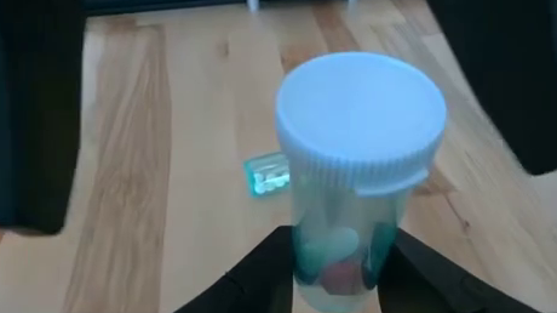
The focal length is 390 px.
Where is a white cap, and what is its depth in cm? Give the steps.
Location: (360, 104)
Edges: (277, 98), (438, 144)
Size in pixels = √((438 − 277)² + (144 − 98)²) = 167 px
Physical size ≈ 2.7 cm
Depth = focal length × physical size ÷ size in pixels = 390 × 2.7 ÷ 167 = 6.3 cm
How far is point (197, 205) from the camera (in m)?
0.23
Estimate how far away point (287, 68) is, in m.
0.33
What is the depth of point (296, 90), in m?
0.07
